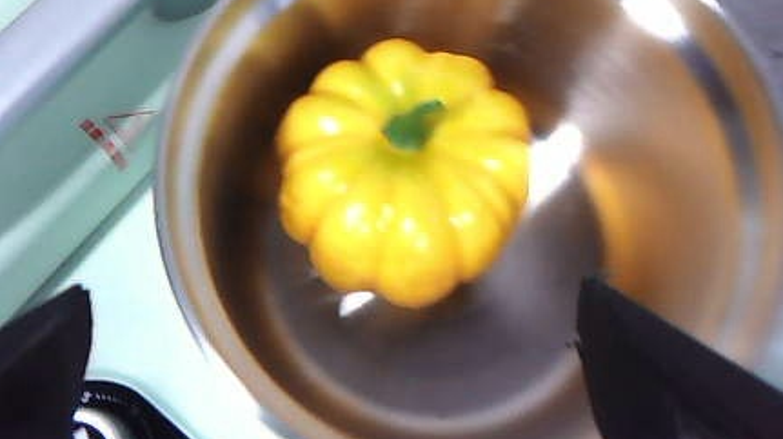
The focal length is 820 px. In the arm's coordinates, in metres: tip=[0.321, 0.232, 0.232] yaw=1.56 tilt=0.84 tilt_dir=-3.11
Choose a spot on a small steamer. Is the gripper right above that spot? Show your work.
Small steamer: pixel (446, 380)
Where the gripper would land: (352, 417)
Gap right in the picture ≈ 0.028 m
Gap up in the picture ≈ 0.011 m
Picture right, in the arm's axes = (cos(yaw), sin(yaw)) = (cos(1.56), sin(1.56)) = (0.011, 1.000)
Picture up, in the arm's axes = (-sin(yaw), cos(yaw)) = (-1.000, 0.011)
Move = gap right × picture right + gap up × picture up = 0.028 × (0.011, 1.000) + 0.011 × (-1.000, 0.011) = (-0.011, 0.028) m
Target = tip + move = (0.321, 0.232) + (-0.011, 0.028) = (0.310, 0.260) m
Length of the move = √((-0.011)² + 0.028²) = 0.030 m
Lined up (within 0.02 m)? 0.030 ≥ 0.02, so no
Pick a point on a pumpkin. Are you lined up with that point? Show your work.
Pumpkin: pixel (407, 167)
Where the gripper would land: (352, 417)
Gap right in the picture ≈ 0.016 m
Gap up in the picture ≈ 0.063 m
Picture right, in the arm's axes = (cos(yaw), sin(yaw)) = (cos(1.56), sin(1.56)) = (0.011, 1.000)
Picture up, in the arm's axes = (-sin(yaw), cos(yaw)) = (-1.000, 0.011)
Move = gap right × picture right + gap up × picture up = 0.016 × (0.011, 1.000) + 0.063 × (-1.000, 0.011) = (-0.063, 0.017) m
Target = tip + move = (0.321, 0.232) + (-0.063, 0.017) = (0.258, 0.249) m
Length of the move = √((-0.063)² + 0.017²) = 0.065 m
Lined up (within 0.02 m)? 0.065 ≥ 0.02, so no
